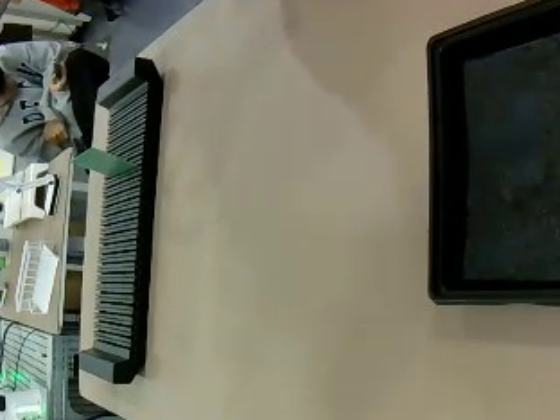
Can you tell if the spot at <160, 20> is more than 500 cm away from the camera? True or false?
false

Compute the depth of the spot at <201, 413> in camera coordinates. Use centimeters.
around 73.2 cm

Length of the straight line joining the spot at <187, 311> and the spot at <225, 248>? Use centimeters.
around 11.7 cm

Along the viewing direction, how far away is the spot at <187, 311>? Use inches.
around 31.3 in

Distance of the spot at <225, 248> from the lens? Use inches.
around 28.8 in

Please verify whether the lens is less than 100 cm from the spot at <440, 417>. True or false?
true

